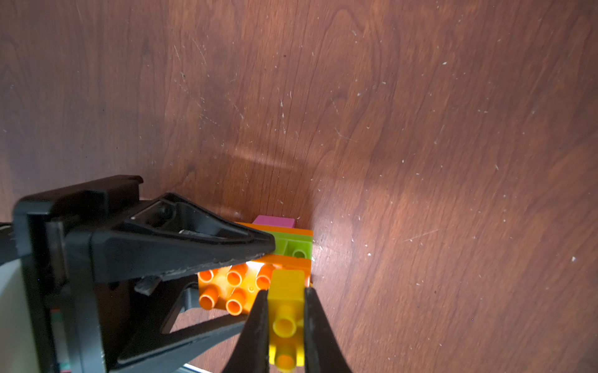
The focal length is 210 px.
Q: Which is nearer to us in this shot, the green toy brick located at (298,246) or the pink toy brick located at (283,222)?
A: the green toy brick
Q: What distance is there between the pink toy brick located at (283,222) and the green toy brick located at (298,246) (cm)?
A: 3.2 cm
